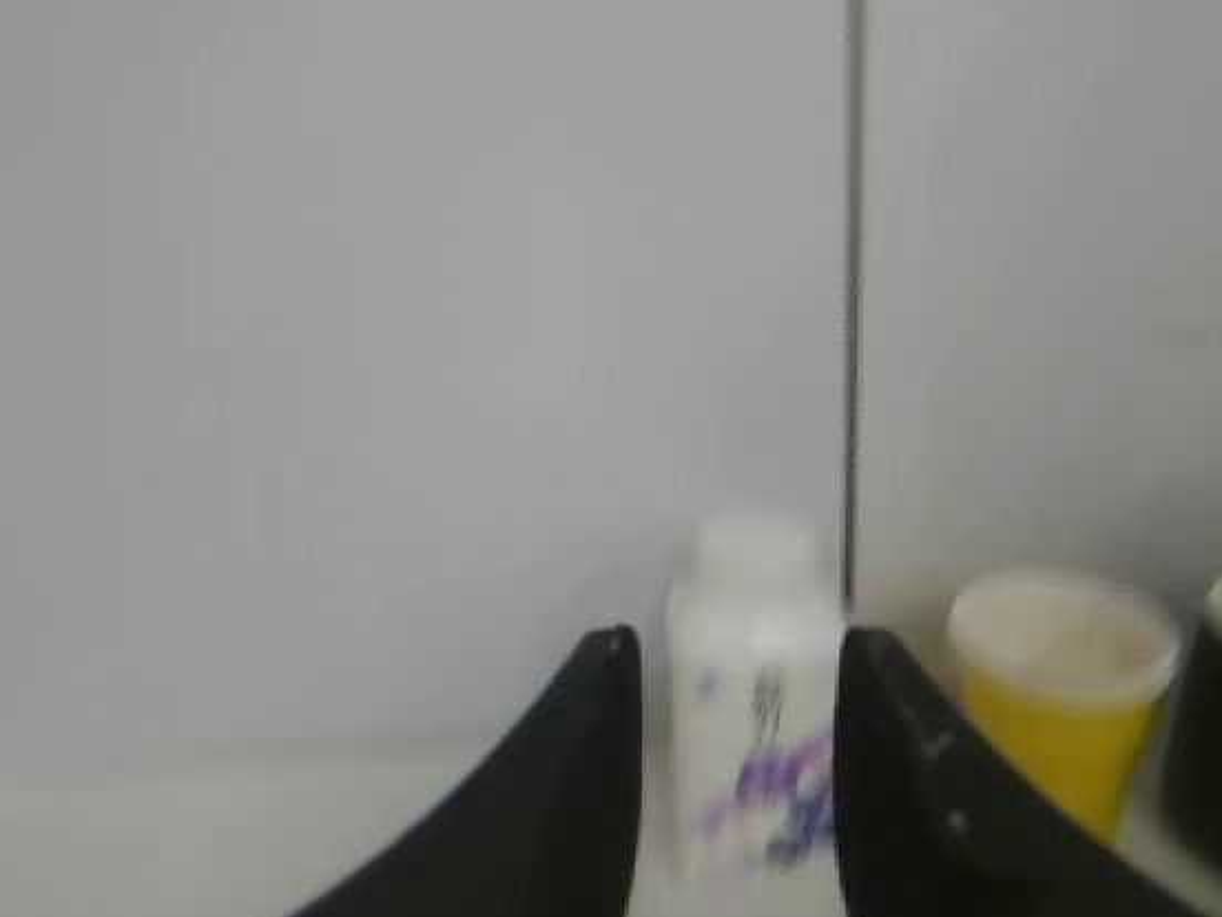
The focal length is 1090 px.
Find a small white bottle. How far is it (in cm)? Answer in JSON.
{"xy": [756, 610], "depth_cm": 32.6}
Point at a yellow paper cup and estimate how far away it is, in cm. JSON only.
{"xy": [1065, 654], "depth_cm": 36.6}
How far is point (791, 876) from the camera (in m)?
0.338
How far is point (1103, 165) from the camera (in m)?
0.387
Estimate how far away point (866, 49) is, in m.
0.360
